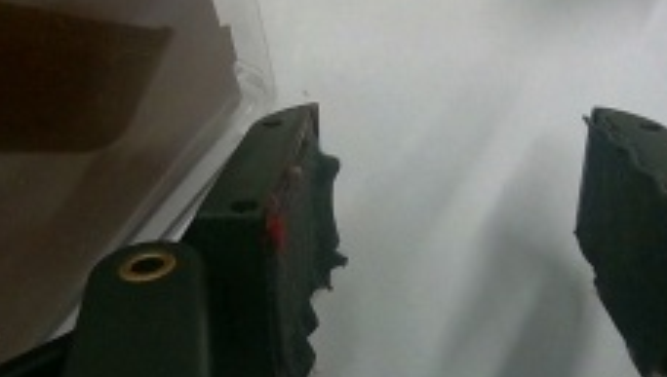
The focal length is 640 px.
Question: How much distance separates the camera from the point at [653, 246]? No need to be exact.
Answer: about 7 centimeters

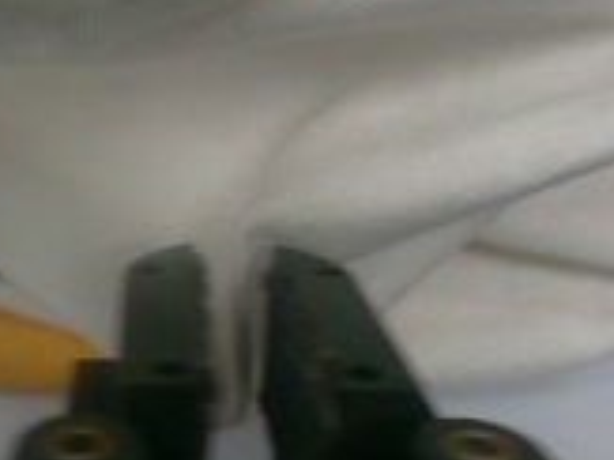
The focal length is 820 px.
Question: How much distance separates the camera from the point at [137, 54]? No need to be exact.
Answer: about 9 centimeters

